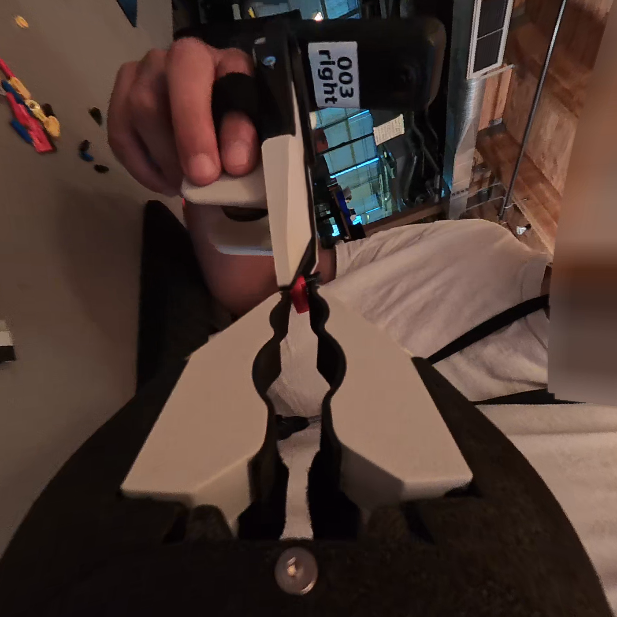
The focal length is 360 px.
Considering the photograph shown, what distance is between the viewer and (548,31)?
351.1 centimetres

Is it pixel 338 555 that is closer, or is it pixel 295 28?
pixel 338 555

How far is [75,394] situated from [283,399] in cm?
20.9

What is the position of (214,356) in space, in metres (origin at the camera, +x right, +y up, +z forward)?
(-0.025, -0.013, 0.095)

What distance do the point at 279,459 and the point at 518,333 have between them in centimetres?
27.9

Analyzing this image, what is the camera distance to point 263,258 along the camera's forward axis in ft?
1.343

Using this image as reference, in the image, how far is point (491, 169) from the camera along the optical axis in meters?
4.753

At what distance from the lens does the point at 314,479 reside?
32.7 cm

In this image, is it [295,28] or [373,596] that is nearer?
[373,596]

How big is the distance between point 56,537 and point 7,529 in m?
0.171

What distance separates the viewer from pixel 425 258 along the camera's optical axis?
0.445 m

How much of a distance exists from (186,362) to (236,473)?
0.037 metres

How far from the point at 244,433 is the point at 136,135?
0.192 m

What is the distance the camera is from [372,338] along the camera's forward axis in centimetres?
10.4

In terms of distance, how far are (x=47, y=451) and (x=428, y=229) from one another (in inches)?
17.88

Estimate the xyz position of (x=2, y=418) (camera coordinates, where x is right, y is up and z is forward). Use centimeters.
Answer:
(-16.2, -5.9, 18.4)

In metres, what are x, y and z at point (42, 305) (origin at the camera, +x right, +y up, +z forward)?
(-0.175, 0.001, 0.232)

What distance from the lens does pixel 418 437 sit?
0.238 ft

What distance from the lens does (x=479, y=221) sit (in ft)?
1.546

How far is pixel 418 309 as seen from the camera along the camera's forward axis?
1.345ft
